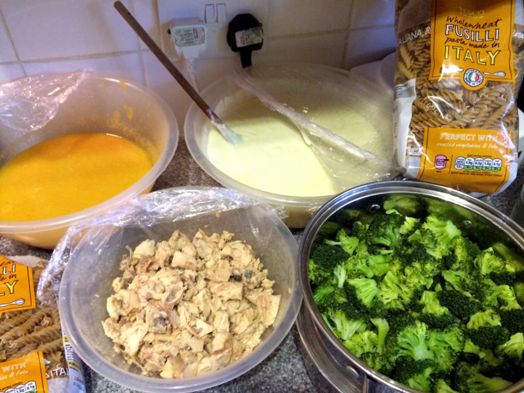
> How much deeper does the pale yellow sauce @ <288, 148> sit in the image than the broccoli floret @ <446, 346> (mm)?
195 mm
> depth from camera for the clear plastic container @ <305, 94>
Answer in mm.
887 mm
> How far does the broccoli floret @ <446, 346> sit from the clear plastic container @ <305, 94> (mm)?
412 mm
> how far is the spot at pixel <278, 272> from the pale yellow sauce @ <288, 148> in real life
Answer in mm.
184 mm
> The spot at pixel <450, 215> is how far from the camera (mm)?
708 mm
> Camera distance of the spot at pixel <248, 295> (mm)?
704 mm
